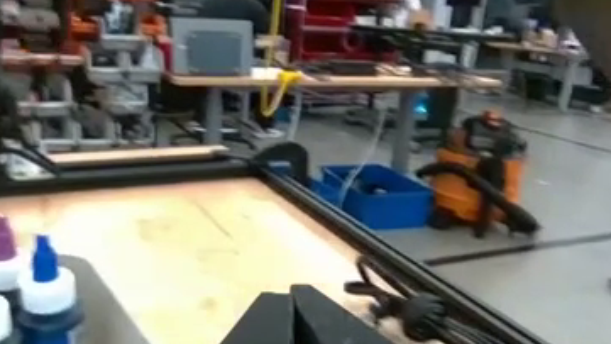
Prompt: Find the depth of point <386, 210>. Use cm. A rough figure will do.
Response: 281 cm

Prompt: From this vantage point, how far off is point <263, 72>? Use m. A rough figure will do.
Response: 2.49 m

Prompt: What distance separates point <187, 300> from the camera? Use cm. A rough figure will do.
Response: 45 cm

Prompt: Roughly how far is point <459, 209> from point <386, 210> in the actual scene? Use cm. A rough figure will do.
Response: 38 cm

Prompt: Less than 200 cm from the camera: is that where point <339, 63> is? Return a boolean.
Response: False

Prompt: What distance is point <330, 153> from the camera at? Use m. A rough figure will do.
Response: 3.72 m

